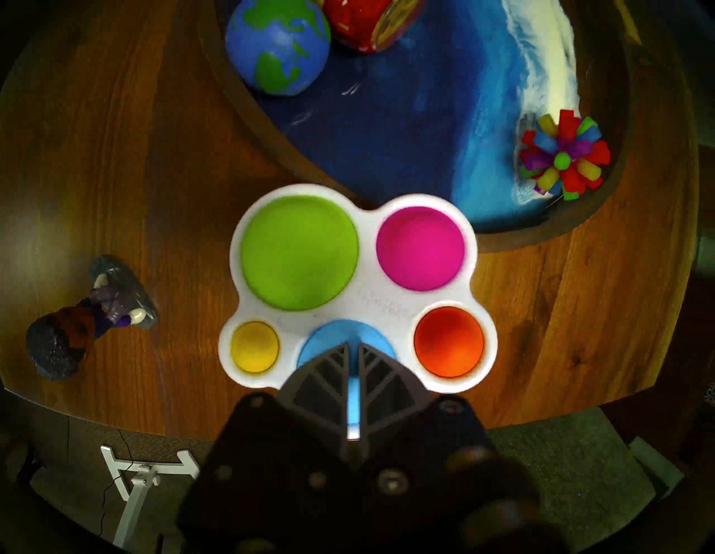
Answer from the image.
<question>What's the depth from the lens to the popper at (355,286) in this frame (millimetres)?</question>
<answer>130 mm</answer>
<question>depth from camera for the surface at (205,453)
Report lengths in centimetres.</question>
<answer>110.4 cm</answer>
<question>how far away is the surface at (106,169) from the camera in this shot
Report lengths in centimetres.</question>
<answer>18.4 cm</answer>
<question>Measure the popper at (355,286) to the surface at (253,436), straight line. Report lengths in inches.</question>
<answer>3.2 in</answer>
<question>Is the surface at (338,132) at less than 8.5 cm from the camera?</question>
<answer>no</answer>
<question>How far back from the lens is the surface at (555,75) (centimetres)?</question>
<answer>21.4 cm</answer>
